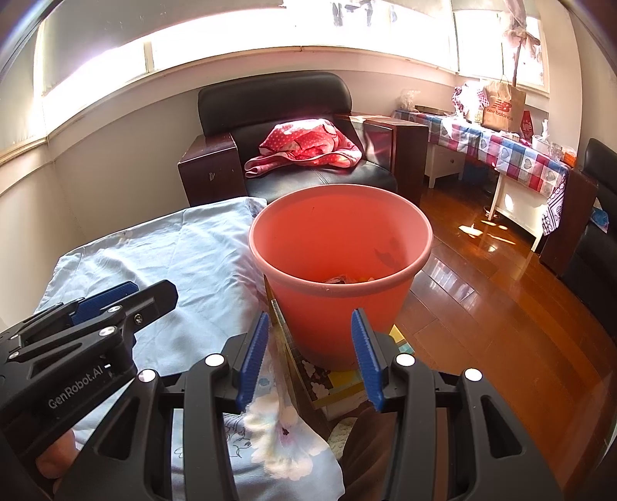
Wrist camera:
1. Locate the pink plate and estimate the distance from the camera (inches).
I can't answer that: there isn't a pink plate in the photo.
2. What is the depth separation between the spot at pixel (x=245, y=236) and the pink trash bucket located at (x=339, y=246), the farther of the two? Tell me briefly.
By about 3 inches.
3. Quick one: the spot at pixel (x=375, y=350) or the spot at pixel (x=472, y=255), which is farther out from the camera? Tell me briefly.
Probably the spot at pixel (x=472, y=255).
